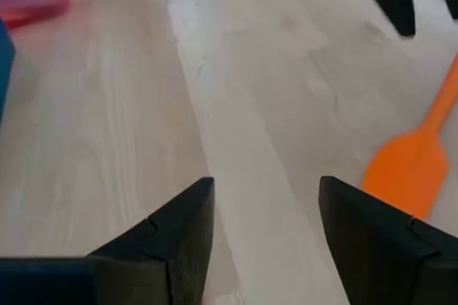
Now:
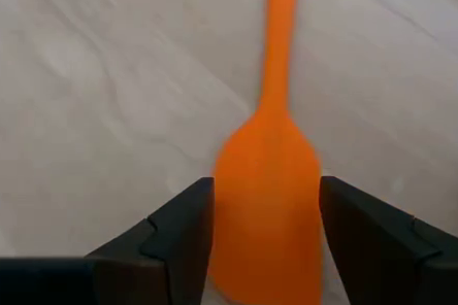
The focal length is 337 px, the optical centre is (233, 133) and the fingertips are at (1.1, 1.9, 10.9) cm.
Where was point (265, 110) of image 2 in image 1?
[422, 130]
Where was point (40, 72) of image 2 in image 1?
[302, 88]
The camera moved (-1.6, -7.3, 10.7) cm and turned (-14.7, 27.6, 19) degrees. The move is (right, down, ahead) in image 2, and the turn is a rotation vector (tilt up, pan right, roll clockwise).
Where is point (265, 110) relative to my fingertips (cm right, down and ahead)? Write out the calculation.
Same point in image 1: (422, 130)
Lens distortion: small
Without the rotation = (422, 130) rotated by (14.7, -27.6, -19) degrees = (225, 15)
Shift in y = 15 - 110 = -95 px
Pixels from centre = 15 - 133 = -118 px
Depth = (focal length × move down - pixels from centre × move ahead) / shift = (337 × (-7.3) - (-118) × 10.7) / (-95) = (-2460.1 - (-1262.6)) / (-95) = -1197.5 / (-95) = 12.6 cm
Right of the camera = (x - centre x) × depth / focal length = (265 - 233) × 12.6 / 337 = 1.2 cm
Down from the camera = (y - centre y) × depth / focal length = (110 - 133) × 12.6 / 337 = -0.9 cm
Offset = (right, down, depth) - fingertips = (1.2, -0.9, 12.6) - (1.1, 1.9, 10.9) = (0.1, -2.8, 1.7) cm
Between the fingers? no
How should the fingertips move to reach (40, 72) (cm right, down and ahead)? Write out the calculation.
Same point in image 1: (302, 88)
Lens distortion: small
Without the rotation = (302, 88) rotated by (14.7, -27.6, -19) degrees = (100, -2)
Shift in y = -2 - 72 = -74 px
Pixels from centre = -2 - 133 = -135 px
Depth = (focal length × move down - pixels from centre × move ahead) / shift = (337 × (-7.3) - (-135) × 10.7) / (-74) = (-2460.1 - (-1444.5)) / (-74) = -1015.6 / (-74) = 13.7 cm
Right of the camera = (x - centre x) × depth / focal length = (40 - 233) × 13.7 / 337 = -7.8 cm
Down from the camera = (y - centre y) × depth / focal length = (72 - 133) × 13.7 / 337 = -2.5 cm
Offset = (right, down, depth) - fingertips = (-7.8, -2.5, 13.7) - (1.1, 1.9, 10.9) = (-8.9, -4.4, 2.8) cm
Between the fingers? no
